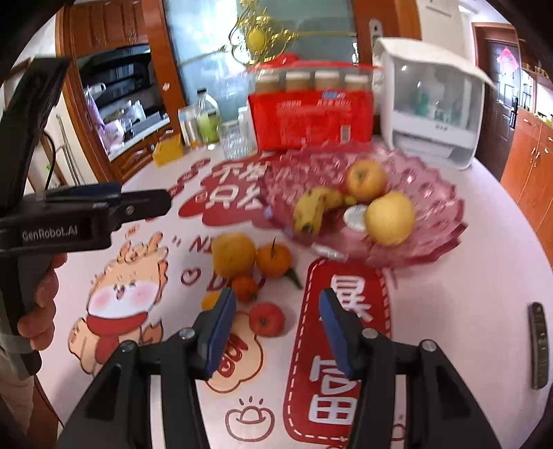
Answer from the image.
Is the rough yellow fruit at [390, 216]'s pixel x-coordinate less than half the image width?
no
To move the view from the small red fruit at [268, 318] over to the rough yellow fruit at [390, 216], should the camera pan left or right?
right
